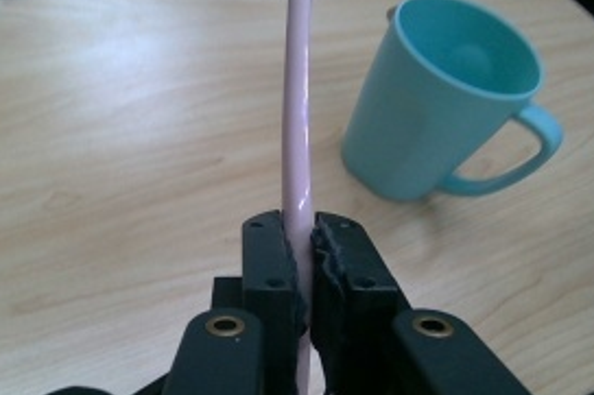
Find the true width of the teal cup. Tell me briefly.
The teal cup measures 10.8 centimetres across.
Tell me the distance from the viewpoint to the teal cup. Tell me briefly.
Relative to the camera, the teal cup sits at a depth of 24.5 centimetres.
